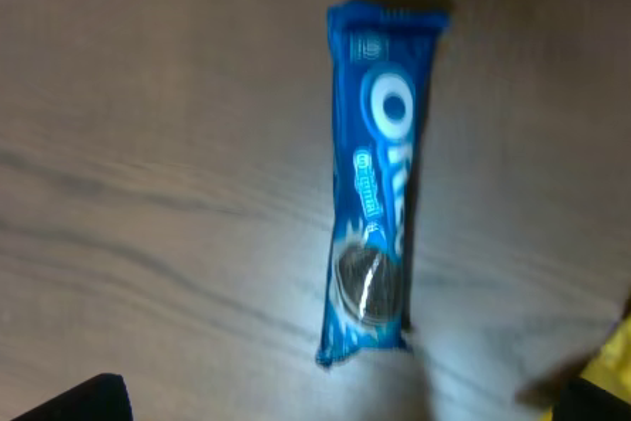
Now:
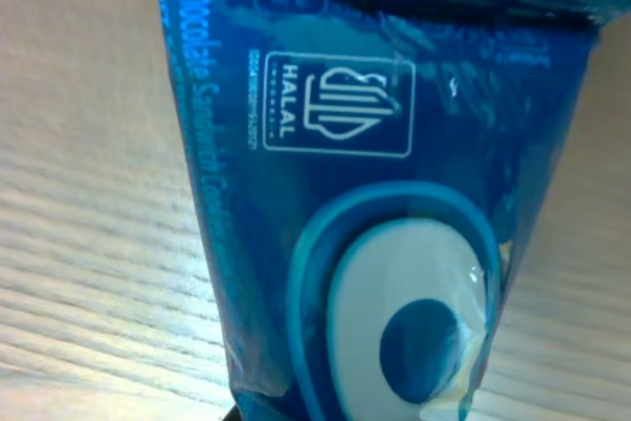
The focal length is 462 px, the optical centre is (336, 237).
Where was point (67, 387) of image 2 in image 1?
[266, 223]
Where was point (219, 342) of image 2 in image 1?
hidden
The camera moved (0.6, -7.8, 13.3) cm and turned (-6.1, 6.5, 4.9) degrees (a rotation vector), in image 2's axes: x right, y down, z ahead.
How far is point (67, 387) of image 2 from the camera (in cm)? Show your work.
In image 1: (266, 223)
Lens distortion: small
Without the rotation = (266, 223) rotated by (6.1, -6.5, -4.9) degrees = (207, 181)
Shift in y = 181 - 387 = -206 px
Pixels from centre = 181 - 237 = -56 px
Depth = (focal length × move down - pixels from centre × move ahead) / shift = (462 × (-7.8) - (-56) × 13.3) / (-206) = (-3603.6 - (-744.8)) / (-206) = -2858.8 / (-206) = 13.9 cm
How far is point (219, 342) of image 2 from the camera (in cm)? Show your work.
In image 1: hidden, so can't triangulate
Depth ≈ 12.8 cm
